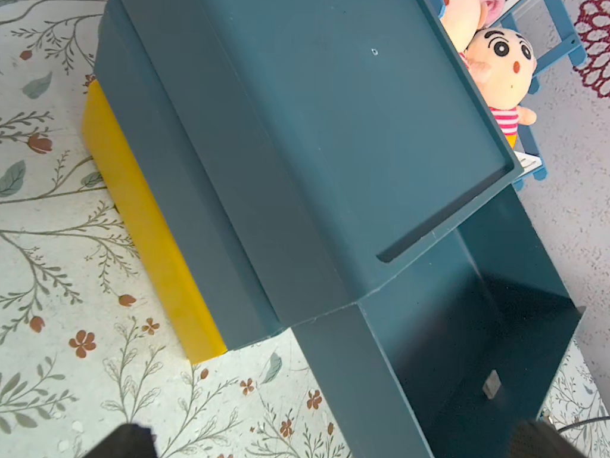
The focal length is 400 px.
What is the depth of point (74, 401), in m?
0.268
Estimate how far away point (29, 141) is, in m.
0.308
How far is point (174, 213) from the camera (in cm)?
24.9
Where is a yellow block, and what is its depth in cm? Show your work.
Location: (162, 258)
Opposite edges: (87, 100), (209, 358)
Apparent span = sqrt((209 - 87)^2 + (358 - 100)^2) = 285 px
Actual span: about 19.3 cm
Depth = focal length * actual span / apparent span = 400 * 19.3 / 285 = 27.1 cm
